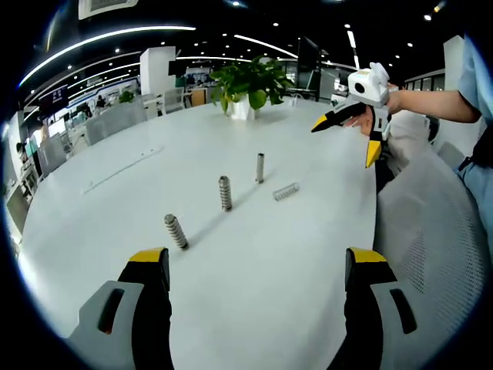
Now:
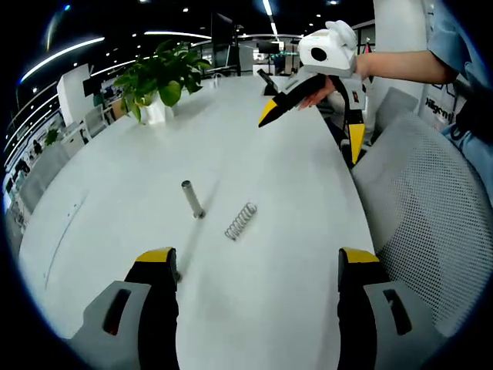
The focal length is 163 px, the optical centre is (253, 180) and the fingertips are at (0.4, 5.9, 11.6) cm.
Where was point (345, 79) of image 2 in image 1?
[376, 109]
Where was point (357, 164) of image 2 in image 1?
[385, 188]
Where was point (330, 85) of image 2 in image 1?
[369, 113]
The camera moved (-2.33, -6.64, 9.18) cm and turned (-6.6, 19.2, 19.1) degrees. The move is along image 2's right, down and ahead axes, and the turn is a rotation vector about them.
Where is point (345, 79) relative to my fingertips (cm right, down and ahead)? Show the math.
Same point in image 1: (376, 109)
Lens distortion: too large to triangulate
Estimated depth ~ 16.5 cm
Right of the camera ~ 12.6 cm
Down from the camera ~ -13.7 cm
Offset = (right, down, depth) - fingertips = (12.6, -13.7, 16.5) - (0.4, 5.9, 11.6) = (12.2, -19.6, 4.9) cm
Between the fingers? no
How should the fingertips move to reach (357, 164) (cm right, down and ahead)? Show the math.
Same point in image 1: (385, 188)
Lens distortion: too large to triangulate
Estimated depth ~ 25.6 cm
Right of the camera ~ 19.3 cm
Down from the camera ~ -2.9 cm
Offset = (right, down, depth) - fingertips = (19.3, -2.9, 25.6) - (0.4, 5.9, 11.6) = (18.9, -8.8, 14.0) cm
Between the fingers? no
